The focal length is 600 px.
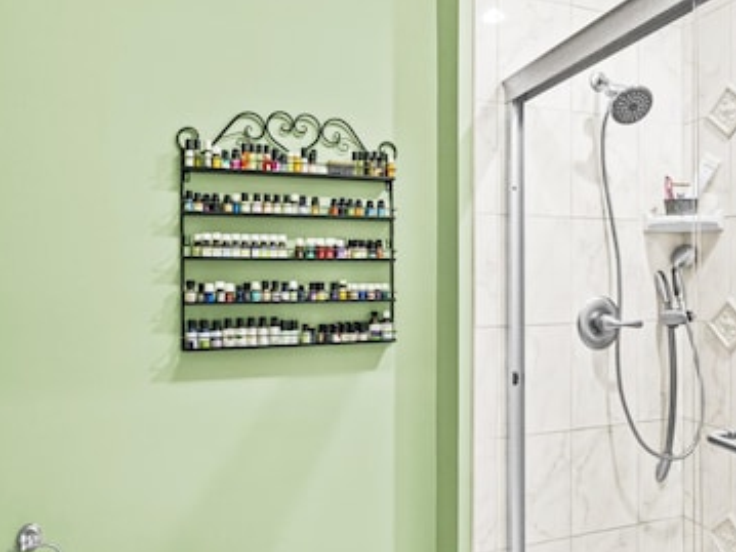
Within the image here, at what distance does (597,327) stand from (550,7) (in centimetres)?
101

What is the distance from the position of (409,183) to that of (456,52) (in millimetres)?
401

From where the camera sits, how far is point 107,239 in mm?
1614

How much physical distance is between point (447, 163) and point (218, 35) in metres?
0.73

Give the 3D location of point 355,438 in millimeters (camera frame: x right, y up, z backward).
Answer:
(-33, -486, -1785)

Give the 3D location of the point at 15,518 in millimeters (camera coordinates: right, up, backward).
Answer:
(-872, -604, -1531)

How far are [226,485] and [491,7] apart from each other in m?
1.57

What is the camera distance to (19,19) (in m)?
1.58

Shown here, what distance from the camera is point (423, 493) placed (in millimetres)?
1848

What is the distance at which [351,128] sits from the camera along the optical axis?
1807mm

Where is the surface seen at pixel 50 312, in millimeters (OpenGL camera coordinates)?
(-796, -96, -1571)

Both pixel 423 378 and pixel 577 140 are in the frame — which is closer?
pixel 577 140

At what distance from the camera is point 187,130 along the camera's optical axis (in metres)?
1.67

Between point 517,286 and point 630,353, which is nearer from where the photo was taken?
point 630,353

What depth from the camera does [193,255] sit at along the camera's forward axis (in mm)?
1621

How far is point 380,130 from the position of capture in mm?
1836

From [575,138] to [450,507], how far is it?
3.65 feet

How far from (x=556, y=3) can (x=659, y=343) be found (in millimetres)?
1125

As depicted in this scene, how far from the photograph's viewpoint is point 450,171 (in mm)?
1809

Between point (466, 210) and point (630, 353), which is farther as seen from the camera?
point (466, 210)

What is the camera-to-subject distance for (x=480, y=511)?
1.72 metres
